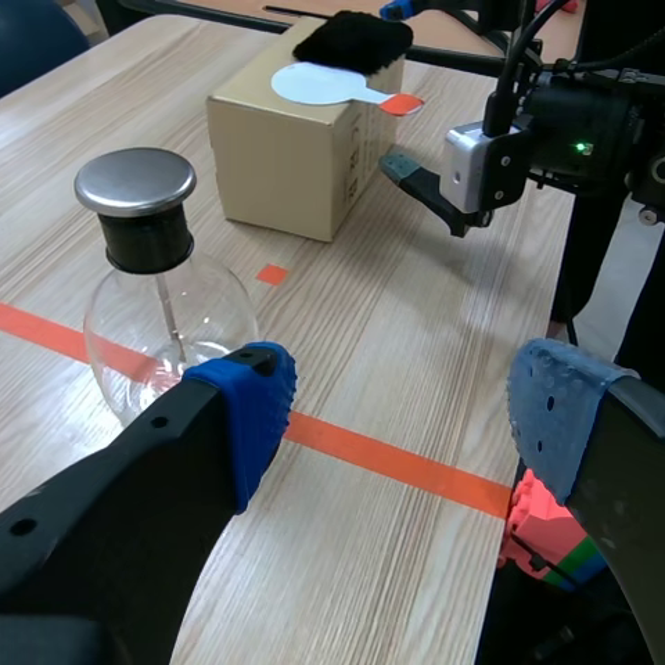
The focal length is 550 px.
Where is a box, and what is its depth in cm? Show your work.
Location: (294, 162)
Edges: (238, 72), (346, 215)
Apparent size = sqrt((346 - 238)^2 + (215 - 72)^2) = 179 px
True size ≈ 13.2 cm
Distance = focal length * true size / apparent size = 550 * 13.2 / 179 = 40.6 cm
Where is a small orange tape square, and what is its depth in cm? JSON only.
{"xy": [273, 276], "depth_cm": 41.6}
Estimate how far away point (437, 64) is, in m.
0.70
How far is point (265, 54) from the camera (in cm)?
42.5
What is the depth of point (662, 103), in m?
0.30
